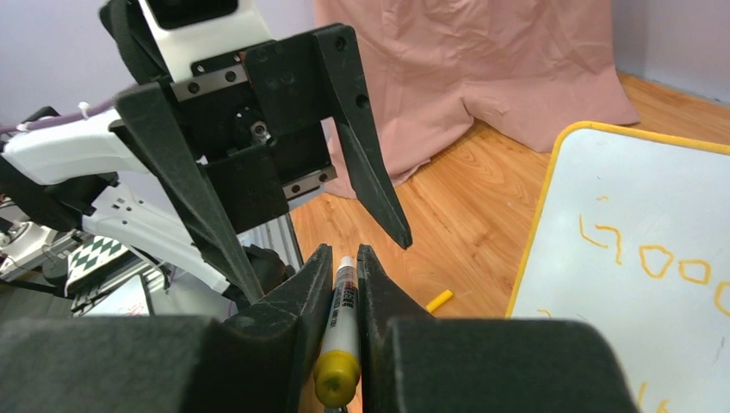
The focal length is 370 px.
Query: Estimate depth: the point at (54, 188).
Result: roughly 0.412 m
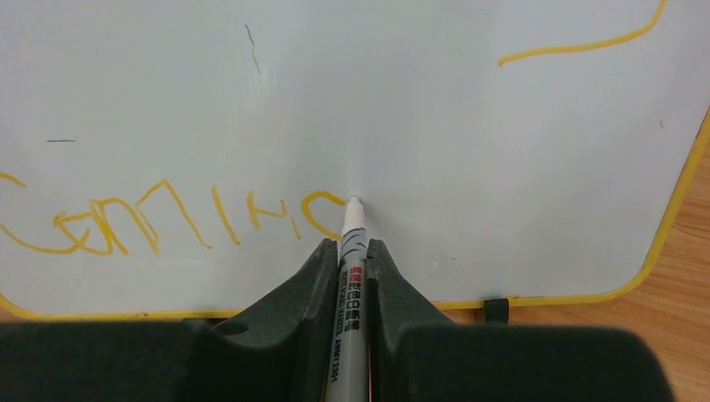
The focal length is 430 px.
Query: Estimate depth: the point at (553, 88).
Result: roughly 0.166 m
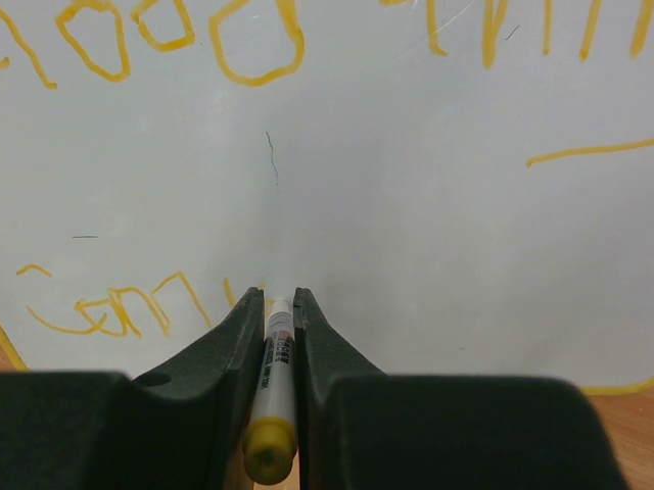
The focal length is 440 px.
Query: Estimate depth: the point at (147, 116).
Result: roughly 0.154 m
